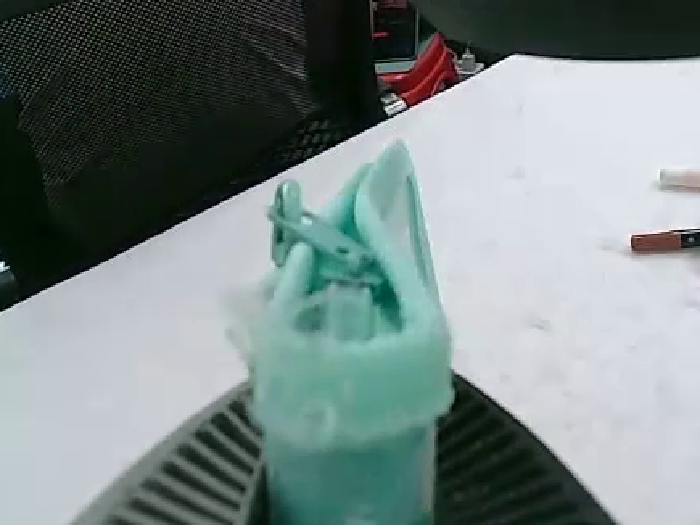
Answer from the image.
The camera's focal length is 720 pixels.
Q1. Can you tell how far the tabletop at pixel (630, 380) is from the camera in millimeters?
A1. Close to 342 mm.

Q2. What is the distance between the camera and the spot at pixel (242, 459) in millimeters?
A2. Looks like 103 mm.

Q3. What depth would a depth sensor at the camera report for the spot at pixel (469, 279) in millimeters?
A3. The camera is 425 mm from the spot at pixel (469, 279).

Q4. What distance is the spot at pixel (572, 126) from the camera at in millimeters?
A4. Approximately 522 mm.

Q5. Is the spot at pixel (84, 301) at a shallower depth than the spot at pixel (253, 506)?
A5. No

Q6. What depth does the camera see the spot at pixel (641, 285) at in millimeters?
A6. 385 mm or so.

Q7. How far does the camera sit from the spot at pixel (272, 405) in millimeters?
A7. I'd estimate 96 mm.

Q8. distance the tabletop at pixel (630, 380) and the spot at pixel (469, 279)
[millimeters]
A8. That's roughly 113 mm.

